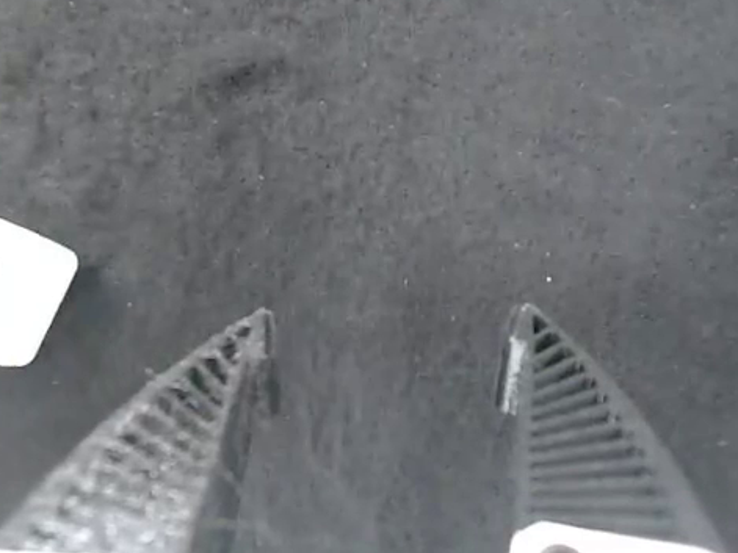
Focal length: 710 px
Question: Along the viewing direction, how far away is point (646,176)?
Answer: 15.9 cm

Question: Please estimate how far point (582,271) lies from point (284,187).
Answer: 7.0 cm

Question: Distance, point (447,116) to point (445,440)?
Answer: 7.3 cm

